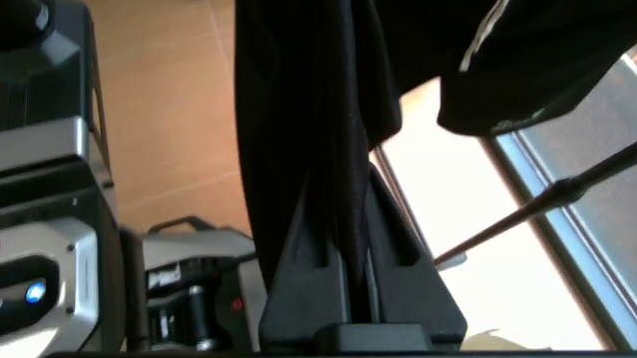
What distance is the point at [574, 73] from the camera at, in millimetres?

472 millimetres

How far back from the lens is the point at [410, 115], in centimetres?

135.1 centimetres

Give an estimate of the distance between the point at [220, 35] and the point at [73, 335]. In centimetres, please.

146.6 centimetres

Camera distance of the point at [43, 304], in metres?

0.315 metres

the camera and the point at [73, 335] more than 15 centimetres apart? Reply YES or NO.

YES

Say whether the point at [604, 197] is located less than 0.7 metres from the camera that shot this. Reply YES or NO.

NO

